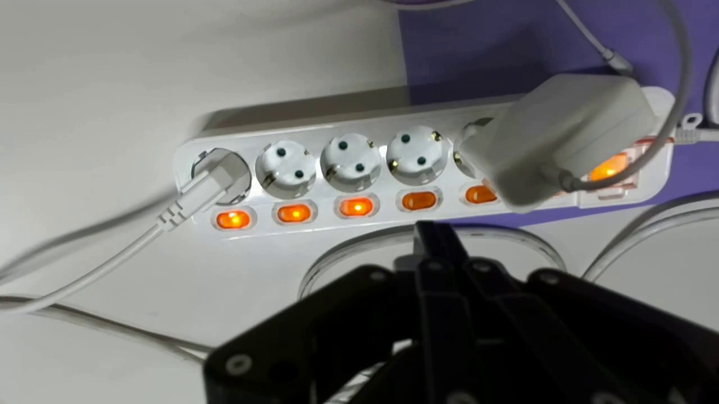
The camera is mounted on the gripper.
The picture puts the white charger @ x=561, y=123 at a depth of 7.1 inches.
Seen from the camera, the white power strip @ x=385, y=186 lies at a depth of 10.6 inches.
In camera coordinates, the white plug @ x=206, y=184 has a depth of 9.7 inches.
